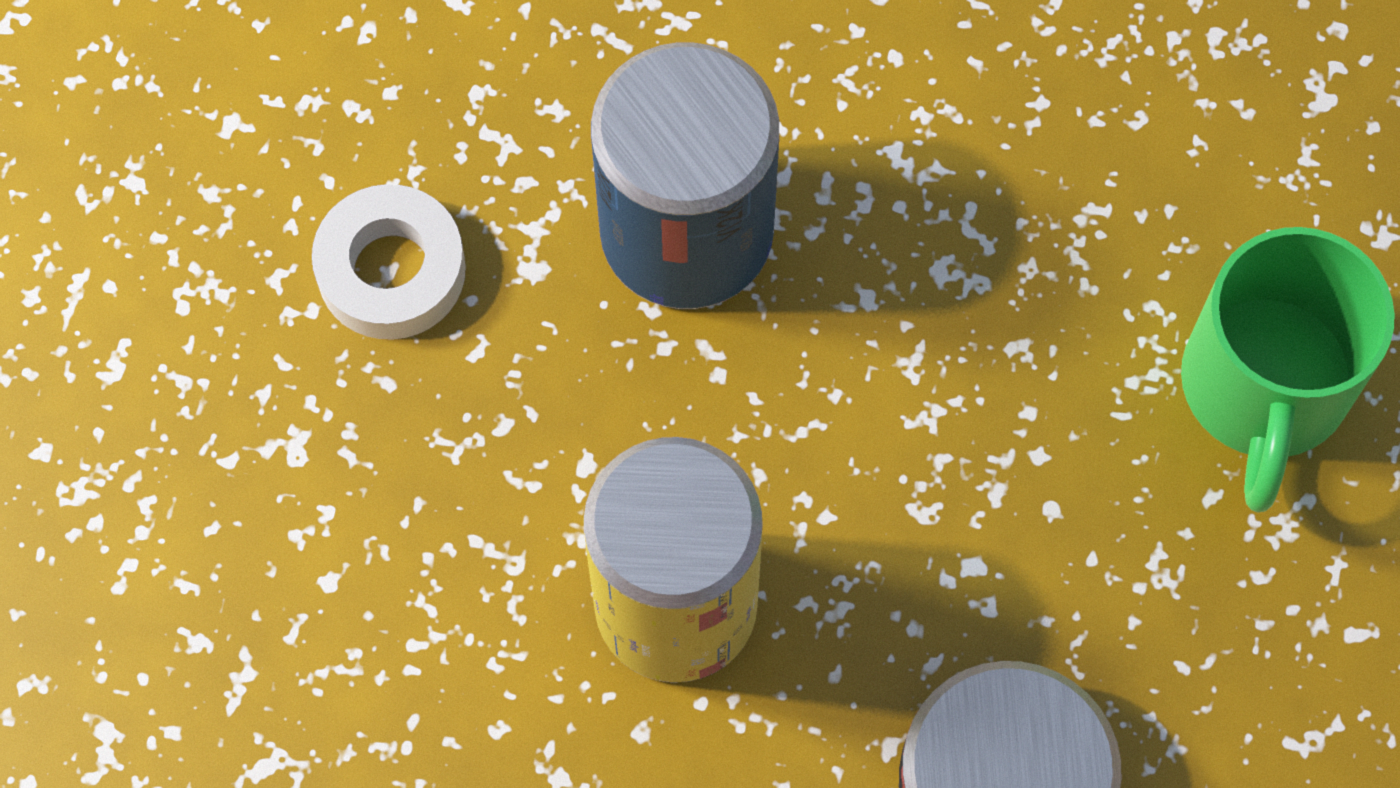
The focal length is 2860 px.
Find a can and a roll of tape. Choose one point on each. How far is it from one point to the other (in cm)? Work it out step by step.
Can: pixel (686, 174), depth ≈ 111.2 cm
Roll of tape: pixel (374, 223), depth ≈ 120.7 cm
Offset in the image plane ≈ 13.3 cm
Depth offset = 120.7 - 111.2 = 9.5 cm
Straight-line distance = sqrt(offset in the image plane^2 + depth offset^2) = sqrt(13.3^2 + 9.5^2) = 16.3 cm
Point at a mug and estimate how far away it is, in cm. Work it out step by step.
Pixel: (1289, 338)
Edges: (1219, 440), (1348, 242)
Apparent span = sqrt((1348 - 1219)^2 + (440 - 242)^2) = 236 px
True span ≈ 10.0 cm
Depth = focal length * true span / apparent span = 2860 * 10.0 / 236 = 121.2 cm
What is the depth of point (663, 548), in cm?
104.9
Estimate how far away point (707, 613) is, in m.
1.062
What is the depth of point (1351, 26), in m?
1.255
